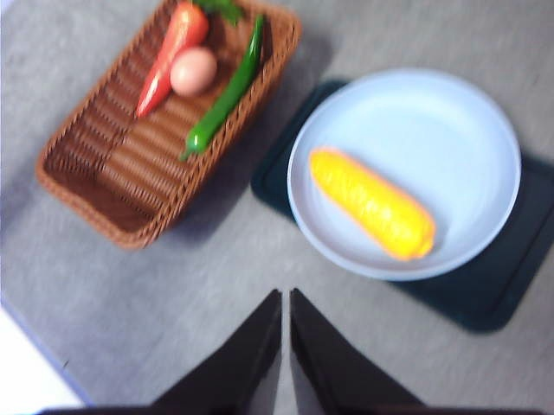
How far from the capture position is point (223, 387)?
69mm

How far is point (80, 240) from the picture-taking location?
454 millimetres

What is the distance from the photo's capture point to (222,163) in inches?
17.38

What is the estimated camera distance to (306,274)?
0.37m

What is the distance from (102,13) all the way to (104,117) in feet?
0.82

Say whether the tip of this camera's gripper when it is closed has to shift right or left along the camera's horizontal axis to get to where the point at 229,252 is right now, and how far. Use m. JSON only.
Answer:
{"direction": "left", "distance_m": 0.056}

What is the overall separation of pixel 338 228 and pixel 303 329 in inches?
11.20

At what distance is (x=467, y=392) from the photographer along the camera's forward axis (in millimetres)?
303

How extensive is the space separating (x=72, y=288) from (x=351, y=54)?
0.41 meters

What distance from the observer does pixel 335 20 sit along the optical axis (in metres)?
0.47

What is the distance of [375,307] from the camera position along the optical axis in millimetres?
344

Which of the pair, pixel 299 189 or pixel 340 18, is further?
pixel 340 18

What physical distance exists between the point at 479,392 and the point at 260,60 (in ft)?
1.25

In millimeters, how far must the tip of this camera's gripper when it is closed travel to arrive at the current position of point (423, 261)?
236

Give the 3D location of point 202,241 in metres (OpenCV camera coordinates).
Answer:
(-0.085, 0.037, 0.411)

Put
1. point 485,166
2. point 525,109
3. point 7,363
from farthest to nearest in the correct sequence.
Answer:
point 7,363 > point 525,109 > point 485,166

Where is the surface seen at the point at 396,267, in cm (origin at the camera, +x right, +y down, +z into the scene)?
(9.6, 5.2, 33.0)

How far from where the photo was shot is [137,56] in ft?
1.53

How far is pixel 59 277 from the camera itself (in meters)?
0.44

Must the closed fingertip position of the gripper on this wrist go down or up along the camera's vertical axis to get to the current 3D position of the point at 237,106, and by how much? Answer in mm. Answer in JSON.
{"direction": "up", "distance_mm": 128}

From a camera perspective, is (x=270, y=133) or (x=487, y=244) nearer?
(x=487, y=244)

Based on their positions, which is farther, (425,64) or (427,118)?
(425,64)

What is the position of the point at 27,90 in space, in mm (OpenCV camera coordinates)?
(-384, -174, 585)

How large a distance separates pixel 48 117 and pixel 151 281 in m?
0.31

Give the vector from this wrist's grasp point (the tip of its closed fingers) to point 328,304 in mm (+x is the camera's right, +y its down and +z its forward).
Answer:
(40, 60, 232)

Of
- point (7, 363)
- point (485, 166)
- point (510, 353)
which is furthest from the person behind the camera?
point (7, 363)

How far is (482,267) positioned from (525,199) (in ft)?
0.24
